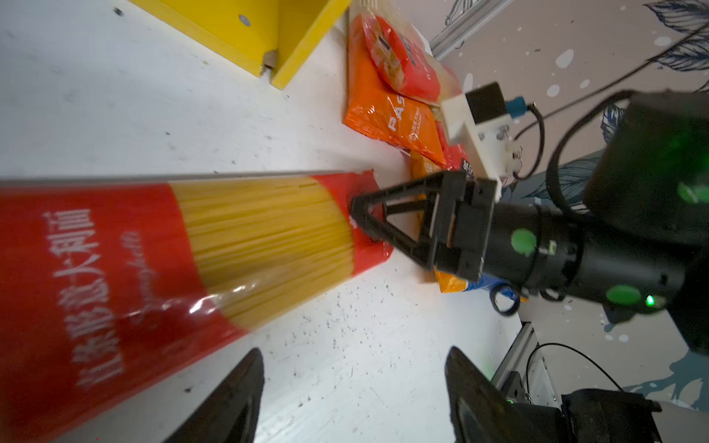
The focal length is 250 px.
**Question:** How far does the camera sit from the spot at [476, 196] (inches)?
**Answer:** Somewhere near 6.4in.

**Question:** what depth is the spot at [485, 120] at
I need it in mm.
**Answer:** Roughly 196mm.

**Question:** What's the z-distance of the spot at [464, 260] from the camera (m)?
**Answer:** Approximately 0.160m.

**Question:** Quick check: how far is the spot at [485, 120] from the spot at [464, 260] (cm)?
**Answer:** Best guess: 10.8cm.

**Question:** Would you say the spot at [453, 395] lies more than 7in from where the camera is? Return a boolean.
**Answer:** False

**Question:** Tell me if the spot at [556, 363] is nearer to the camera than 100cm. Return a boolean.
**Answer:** True

